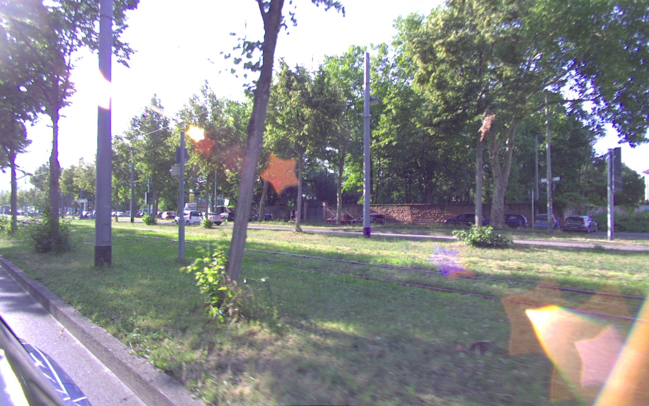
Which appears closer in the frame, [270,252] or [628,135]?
[270,252]

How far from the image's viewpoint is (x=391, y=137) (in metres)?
23.1

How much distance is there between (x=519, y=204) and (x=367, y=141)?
1628 centimetres

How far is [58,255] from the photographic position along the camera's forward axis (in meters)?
10.2

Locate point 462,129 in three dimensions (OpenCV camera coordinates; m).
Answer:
(5.46, -2.68, 12.86)

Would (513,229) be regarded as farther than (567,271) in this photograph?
Yes

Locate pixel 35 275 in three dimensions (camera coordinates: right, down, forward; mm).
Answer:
(-5979, 1503, 7094)

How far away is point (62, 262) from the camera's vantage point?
9.16m

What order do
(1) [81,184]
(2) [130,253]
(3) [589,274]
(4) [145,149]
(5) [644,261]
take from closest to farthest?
(3) [589,274], (5) [644,261], (2) [130,253], (4) [145,149], (1) [81,184]

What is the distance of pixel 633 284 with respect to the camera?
238 inches

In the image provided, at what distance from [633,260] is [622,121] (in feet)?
53.6

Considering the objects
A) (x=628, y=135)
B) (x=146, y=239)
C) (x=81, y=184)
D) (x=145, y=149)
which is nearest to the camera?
(x=146, y=239)

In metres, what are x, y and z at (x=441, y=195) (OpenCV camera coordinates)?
(16.40, -0.84, 45.45)

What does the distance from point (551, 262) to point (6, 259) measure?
15121 mm

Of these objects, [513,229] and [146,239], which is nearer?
[146,239]

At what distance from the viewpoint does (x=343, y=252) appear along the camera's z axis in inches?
439

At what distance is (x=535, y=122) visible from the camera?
2922cm

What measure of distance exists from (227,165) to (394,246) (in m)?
14.8

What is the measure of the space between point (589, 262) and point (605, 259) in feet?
2.95

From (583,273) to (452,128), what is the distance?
279 inches

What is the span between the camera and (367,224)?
627 inches

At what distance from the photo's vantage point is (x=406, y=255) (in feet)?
33.3

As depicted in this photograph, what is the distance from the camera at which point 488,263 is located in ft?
28.9
